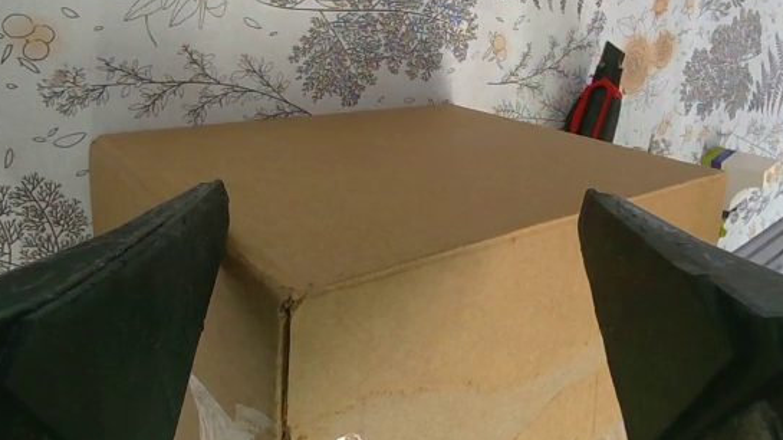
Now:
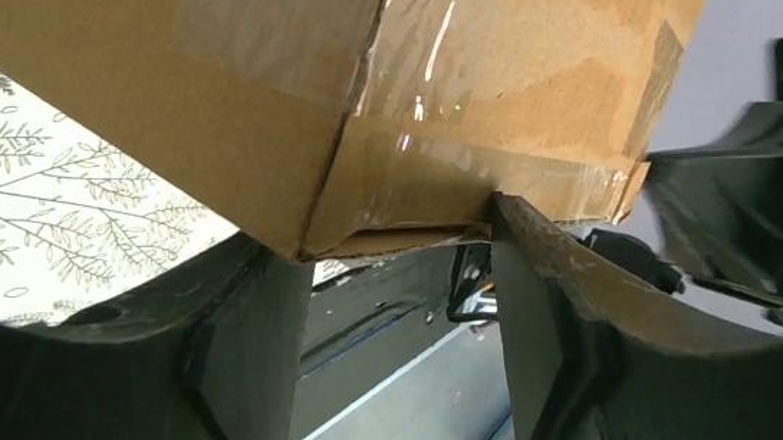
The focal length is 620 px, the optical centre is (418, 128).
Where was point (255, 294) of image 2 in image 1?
on the gripper
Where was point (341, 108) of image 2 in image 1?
out of view
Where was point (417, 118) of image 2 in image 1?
out of view
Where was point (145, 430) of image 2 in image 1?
on the gripper
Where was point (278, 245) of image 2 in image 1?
on the gripper
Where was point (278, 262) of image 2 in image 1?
on the gripper
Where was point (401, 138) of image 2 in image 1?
out of view
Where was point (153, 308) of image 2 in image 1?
on the gripper
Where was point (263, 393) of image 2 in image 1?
on the gripper
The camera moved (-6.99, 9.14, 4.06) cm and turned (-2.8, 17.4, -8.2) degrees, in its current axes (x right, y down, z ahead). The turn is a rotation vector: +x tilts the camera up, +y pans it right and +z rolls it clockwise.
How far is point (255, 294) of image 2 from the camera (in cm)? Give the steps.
Match in image 1: it moves with the camera, so can't triangulate
Depth ≈ 8.6 cm
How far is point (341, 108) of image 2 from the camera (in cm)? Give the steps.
Match in image 1: out of view, so can't triangulate
Depth ≈ 8.9 cm
